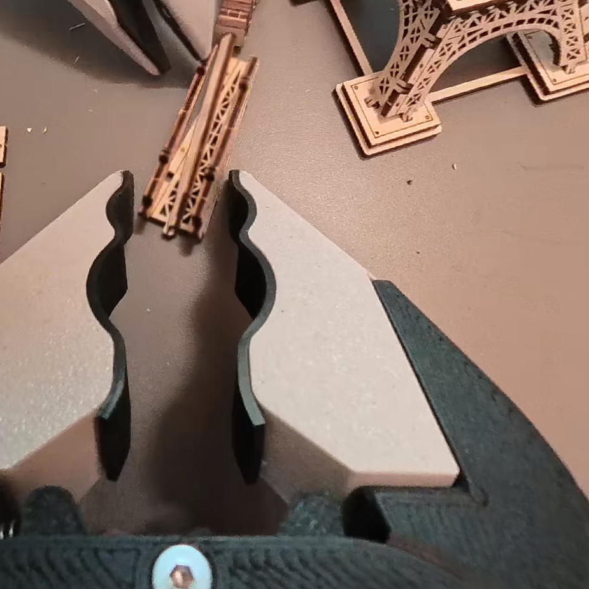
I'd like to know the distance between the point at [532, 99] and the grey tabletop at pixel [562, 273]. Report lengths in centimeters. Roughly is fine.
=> Straight line: 6 centimeters.
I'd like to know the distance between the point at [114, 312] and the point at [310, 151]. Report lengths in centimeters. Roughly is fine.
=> Straight line: 8 centimeters.
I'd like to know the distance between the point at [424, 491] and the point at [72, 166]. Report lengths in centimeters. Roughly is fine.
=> Straight line: 13 centimeters.
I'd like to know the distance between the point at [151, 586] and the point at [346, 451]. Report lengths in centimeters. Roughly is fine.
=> Straight line: 3 centimeters.
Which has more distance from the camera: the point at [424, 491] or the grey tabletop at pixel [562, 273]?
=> The grey tabletop at pixel [562, 273] is more distant.
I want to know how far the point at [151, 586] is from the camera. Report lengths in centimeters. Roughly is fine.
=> Roughly 5 centimeters from the viewpoint.
